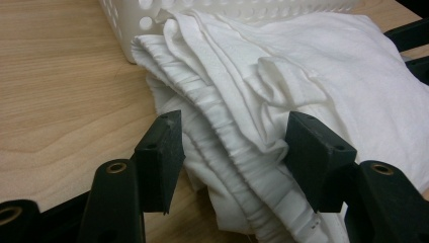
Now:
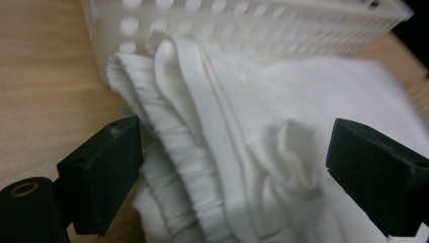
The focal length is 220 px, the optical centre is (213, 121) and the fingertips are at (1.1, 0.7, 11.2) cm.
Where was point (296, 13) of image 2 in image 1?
out of view
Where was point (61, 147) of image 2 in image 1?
[104, 110]
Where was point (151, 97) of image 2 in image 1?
[168, 61]
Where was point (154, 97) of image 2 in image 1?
[170, 61]
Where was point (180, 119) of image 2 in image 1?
[193, 71]
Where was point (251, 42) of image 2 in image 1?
[246, 7]
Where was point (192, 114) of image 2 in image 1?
[199, 65]
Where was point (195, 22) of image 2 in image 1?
out of view
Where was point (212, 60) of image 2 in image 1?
[208, 27]
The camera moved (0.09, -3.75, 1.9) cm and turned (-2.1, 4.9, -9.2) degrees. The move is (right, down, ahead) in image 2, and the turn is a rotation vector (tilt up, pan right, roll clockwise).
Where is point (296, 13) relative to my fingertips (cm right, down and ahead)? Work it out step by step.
Match in image 1: out of view, so can't triangulate
Depth ≈ 14.8 cm
Right of the camera = (x - centre x) × depth / focal length = (296 - 213) × 14.8 / 220 = 5.6 cm
Down from the camera = (y - centre y) × depth / focal length = (13 - 121) × 14.8 / 220 = -7.3 cm
Offset = (right, down, depth) - fingertips = (5.6, -7.3, 14.8) - (1.1, 0.7, 11.2) = (4.5, -8.0, 3.6) cm
Between the fingers? no
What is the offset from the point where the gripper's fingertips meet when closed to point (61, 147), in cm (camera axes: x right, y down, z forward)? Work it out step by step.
Match in image 1: (104, 110)
Lens distortion: small
With the camera's turn undone = (104, 110) rotated by (2.1, -4.9, 9.2) degrees = (83, 81)
Disparity in y = 81 - 147 = -66 px
Pixels from centre = 81 - 121 = -40 px
Depth = (focal length × move down - pixels from centre × move ahead) / disparity = (220 × (-3.75) - (-40) × 1.9) / (-66) = (-825 - (-76)) / (-66) = -749 / (-66) = 11.3 cm
Right of the camera = (x - centre x) × depth / focal length = (61 - 213) × 11.3 / 220 = -7.8 cm
Down from the camera = (y - centre y) × depth / focal length = (147 - 121) × 11.3 / 220 = 1.3 cm
Offset = (right, down, depth) - fingertips = (-7.8, 1.3, 11.3) - (1.1, 0.7, 11.2) = (-8.9, 0.6, 0.1) cm
Between the fingers? no
